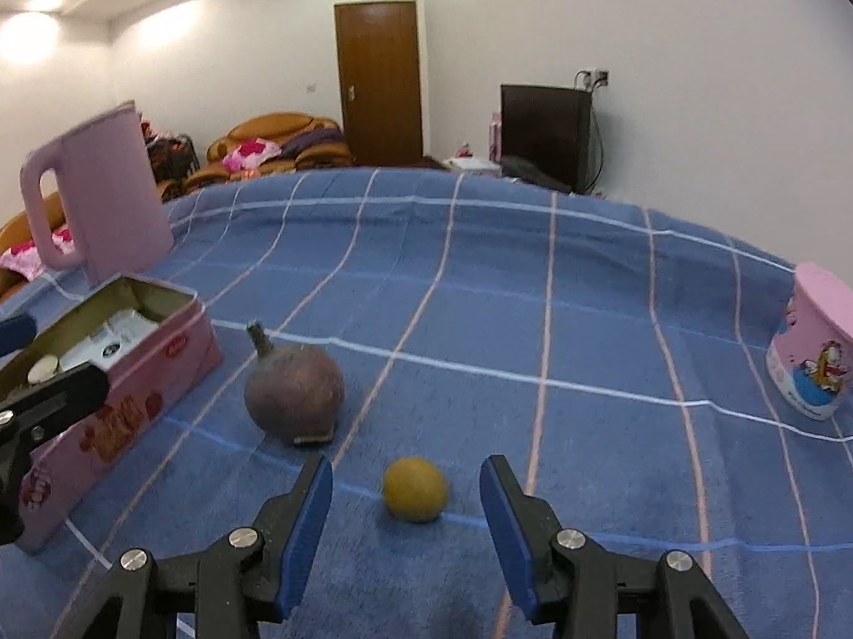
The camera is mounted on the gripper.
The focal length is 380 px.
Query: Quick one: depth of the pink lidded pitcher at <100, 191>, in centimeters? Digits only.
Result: 30.7
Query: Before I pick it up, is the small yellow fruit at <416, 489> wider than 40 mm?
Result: no
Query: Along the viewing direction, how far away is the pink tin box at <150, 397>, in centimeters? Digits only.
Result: 18.9
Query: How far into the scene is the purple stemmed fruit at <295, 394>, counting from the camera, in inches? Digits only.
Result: 6.3
